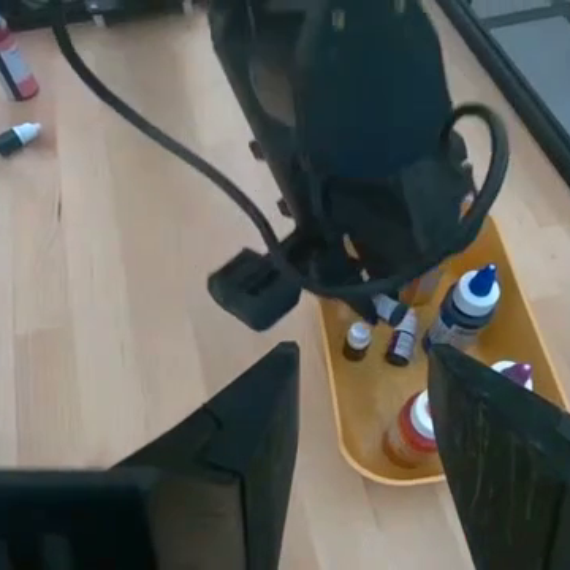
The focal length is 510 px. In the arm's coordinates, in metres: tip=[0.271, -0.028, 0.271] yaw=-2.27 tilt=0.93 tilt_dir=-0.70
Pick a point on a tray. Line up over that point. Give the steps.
Tray: at (372, 385)
Going straight down, the gripper lands at: (324, 533)
Gap right in the image ≈ 0.039 m
Gap up in the image ≈ 0.105 m
Image right, in the arm's axes = (cos(yaw), sin(yaw)) = (cos(-2.27), sin(-2.27)) = (-0.644, -0.765)
Image up, in the arm's axes = (-sin(yaw), cos(yaw)) = (0.765, -0.644)
Move = gap right × image right + gap up × image up = 0.039 × (-0.644, -0.765) + 0.105 × (0.765, -0.644) = (0.055, -0.097) m
Target = tip + move = (0.271, -0.028) + (0.055, -0.097) = (0.326, -0.125) m
Distance to move = √(0.055² + (-0.097)²) = 0.112 m
Lined up already (within 0.02 m)? 0.112 ≥ 0.02, so no
